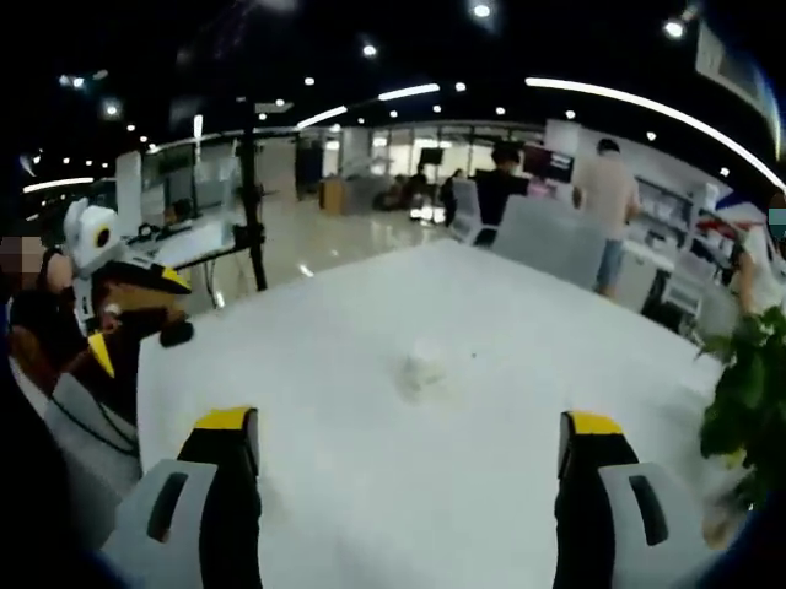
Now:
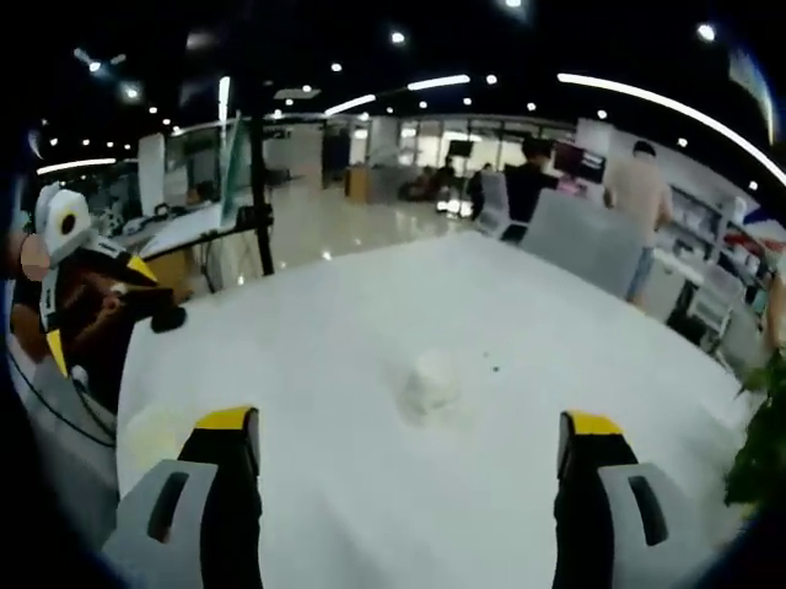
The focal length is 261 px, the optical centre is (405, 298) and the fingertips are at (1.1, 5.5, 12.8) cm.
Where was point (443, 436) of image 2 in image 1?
[438, 419]
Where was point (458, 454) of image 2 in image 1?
[453, 432]
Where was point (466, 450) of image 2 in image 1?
[460, 428]
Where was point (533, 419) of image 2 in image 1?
[521, 403]
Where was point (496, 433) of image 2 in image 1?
[486, 414]
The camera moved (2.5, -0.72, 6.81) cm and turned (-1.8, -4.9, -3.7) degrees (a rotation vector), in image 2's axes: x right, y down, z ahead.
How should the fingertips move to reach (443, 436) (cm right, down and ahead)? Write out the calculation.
Match in image 1: (438, 419)
Lens distortion: too large to triangulate
Estimated depth ≈ 27.5 cm
Right of the camera ≈ 4.5 cm
Down from the camera ≈ 16.2 cm
From the fingertips = (right, down, depth) - fingertips = (4.5, 16.2, 27.5) - (1.1, 5.5, 12.8) = (3.4, 10.7, 14.7) cm
Would closing now pinch that exact spot? no
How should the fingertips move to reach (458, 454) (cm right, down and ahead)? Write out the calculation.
Match in image 1: (453, 432)
Lens distortion: too large to triangulate
Estimated depth ≈ 25.3 cm
Right of the camera ≈ 6.0 cm
Down from the camera ≈ 17.6 cm
From the fingertips = (right, down, depth) - fingertips = (6.0, 17.6, 25.3) - (1.1, 5.5, 12.8) = (4.9, 12.1, 12.5) cm
Would closing now pinch that exact spot? no
